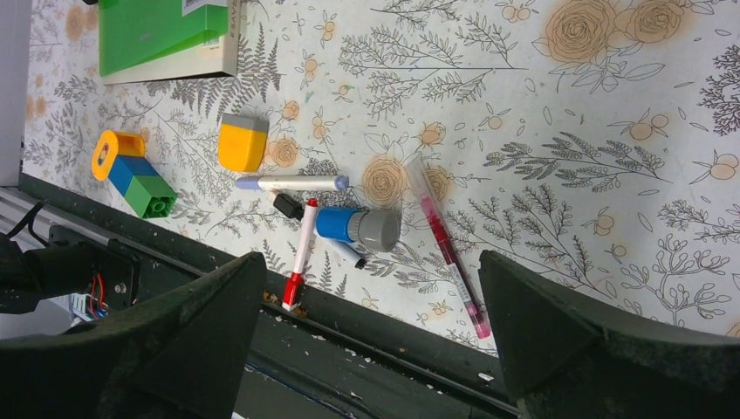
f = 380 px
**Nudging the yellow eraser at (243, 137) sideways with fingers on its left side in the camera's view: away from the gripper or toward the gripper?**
toward the gripper

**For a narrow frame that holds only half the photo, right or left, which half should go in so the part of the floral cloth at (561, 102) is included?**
right

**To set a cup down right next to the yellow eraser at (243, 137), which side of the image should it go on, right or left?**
left

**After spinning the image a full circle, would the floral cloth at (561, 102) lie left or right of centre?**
right

